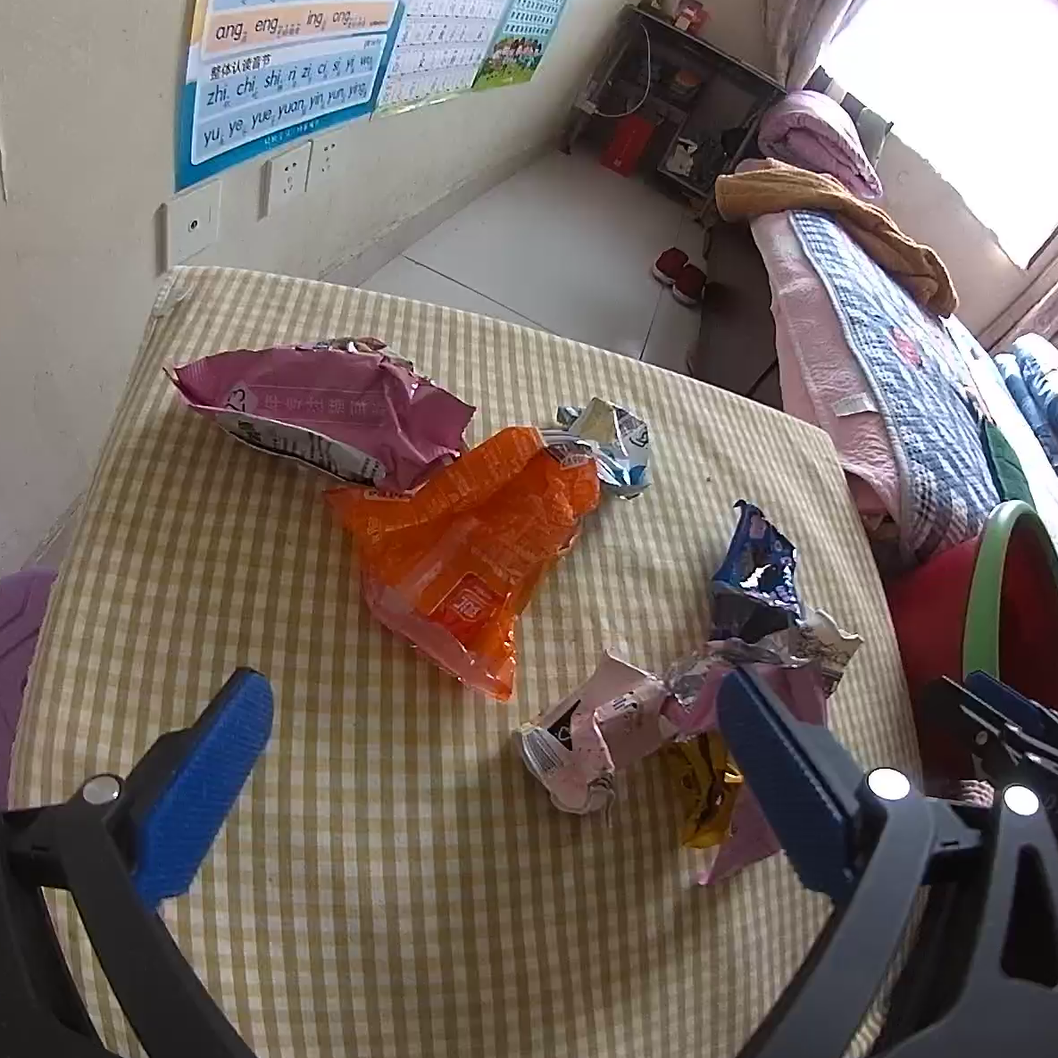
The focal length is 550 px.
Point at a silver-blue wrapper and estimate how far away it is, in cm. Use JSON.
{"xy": [612, 443], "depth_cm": 28.5}
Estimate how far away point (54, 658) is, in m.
0.168
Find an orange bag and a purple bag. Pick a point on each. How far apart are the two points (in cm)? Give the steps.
Orange bag: pixel (474, 538), depth ~ 23.4 cm
Purple bag: pixel (322, 411), depth ~ 22.7 cm
Difference across the image ~ 8.6 cm
Depth difference = 23.4 - 22.7 = 0.7 cm
Total distance = sqrt(difference across the image**2 + depth difference**2) = sqrt(8.6**2 + 0.7**2) = 8.6 cm
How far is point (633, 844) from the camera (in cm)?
21.4
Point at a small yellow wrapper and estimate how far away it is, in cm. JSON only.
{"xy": [696, 786], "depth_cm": 22.5}
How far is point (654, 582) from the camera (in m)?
0.296
